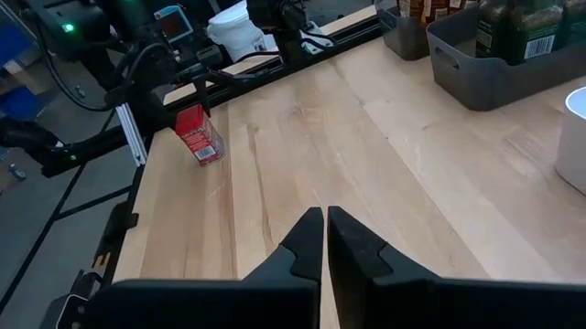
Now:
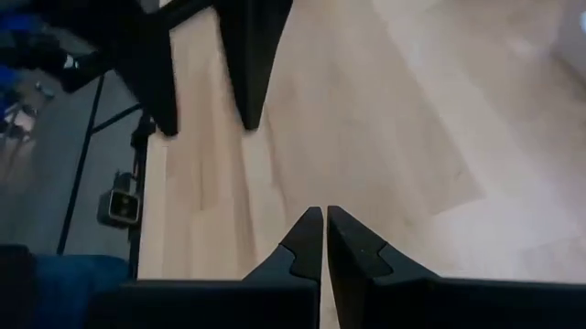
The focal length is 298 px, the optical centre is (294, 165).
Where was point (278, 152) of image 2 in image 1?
hidden
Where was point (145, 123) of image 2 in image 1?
[123, 214]
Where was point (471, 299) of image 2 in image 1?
on the gripper
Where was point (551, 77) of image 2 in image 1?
[565, 198]
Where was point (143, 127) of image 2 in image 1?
[119, 218]
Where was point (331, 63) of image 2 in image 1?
[336, 169]
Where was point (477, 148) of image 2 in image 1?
[507, 269]
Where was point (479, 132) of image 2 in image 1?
[504, 250]
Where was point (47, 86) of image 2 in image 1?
[21, 168]
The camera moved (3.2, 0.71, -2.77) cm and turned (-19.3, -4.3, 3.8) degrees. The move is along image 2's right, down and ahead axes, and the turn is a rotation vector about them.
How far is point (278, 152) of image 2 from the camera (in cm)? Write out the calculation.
Match in image 1: hidden, so can't triangulate
Depth by eye ~ 38.1 cm
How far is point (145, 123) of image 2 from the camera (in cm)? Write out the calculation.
Match in image 1: (123, 214)
Lens distortion: small
Corrected for the turn = (123, 214) rotated by (19.3, 4.3, -3.8) degrees = (152, 123)
Disparity in x = 152 - 145 = 7 px, too small to triangulate
Depth by eye ~ 53.2 cm
